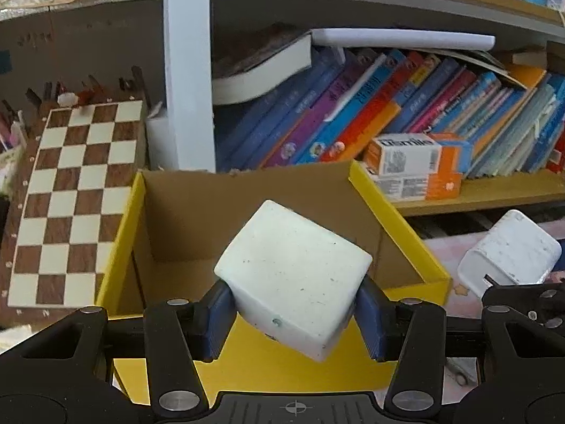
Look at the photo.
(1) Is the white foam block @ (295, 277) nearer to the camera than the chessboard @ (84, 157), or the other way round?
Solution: the white foam block
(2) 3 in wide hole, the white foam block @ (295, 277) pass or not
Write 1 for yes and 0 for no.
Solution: 1
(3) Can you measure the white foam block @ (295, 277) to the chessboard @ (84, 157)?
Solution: ~35.2 cm
